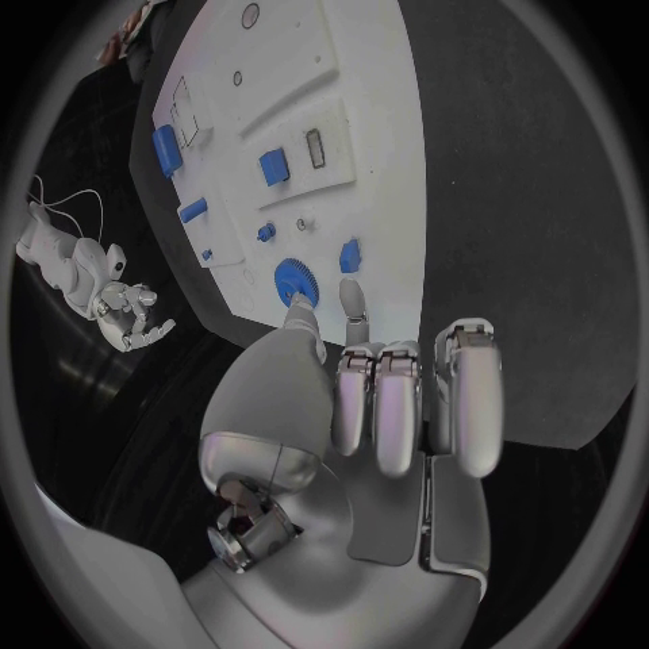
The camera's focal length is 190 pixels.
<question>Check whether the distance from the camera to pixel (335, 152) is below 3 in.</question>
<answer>No.</answer>
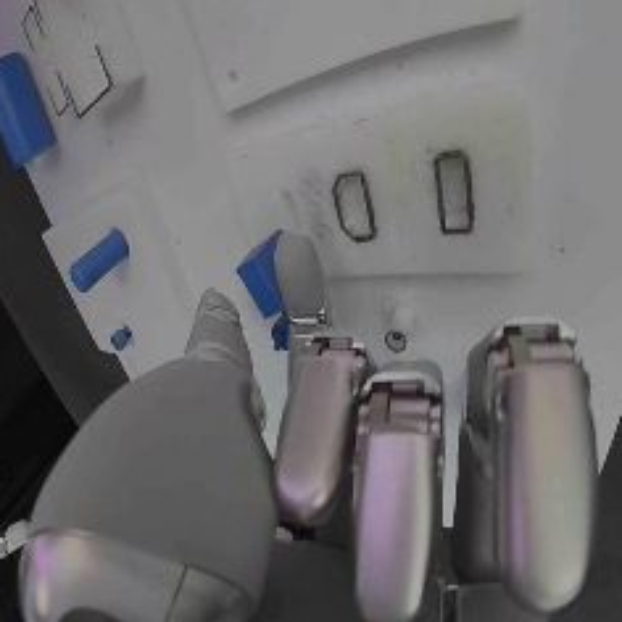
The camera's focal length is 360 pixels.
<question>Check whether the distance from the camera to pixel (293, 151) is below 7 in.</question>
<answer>Yes.</answer>
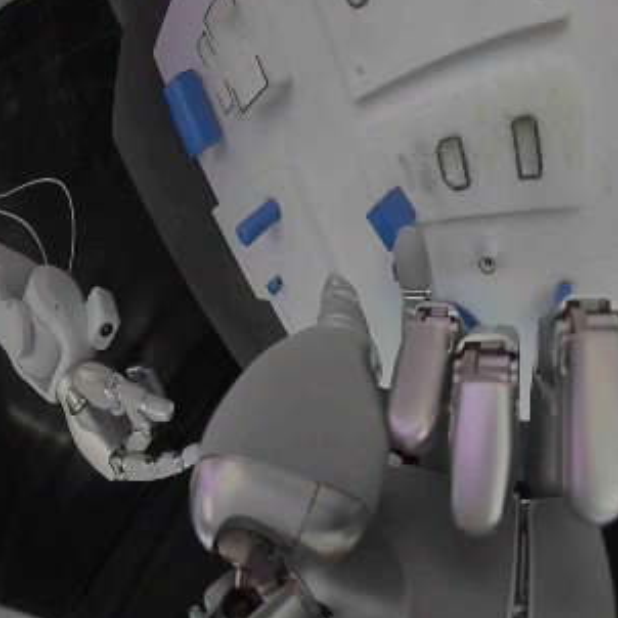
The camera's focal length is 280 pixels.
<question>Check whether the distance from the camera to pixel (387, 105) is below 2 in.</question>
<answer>No.</answer>
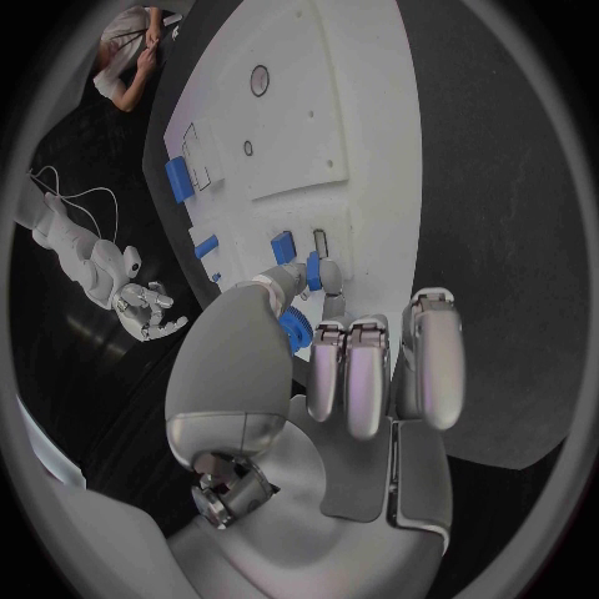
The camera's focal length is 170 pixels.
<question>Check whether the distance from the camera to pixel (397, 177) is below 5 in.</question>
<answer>Yes.</answer>
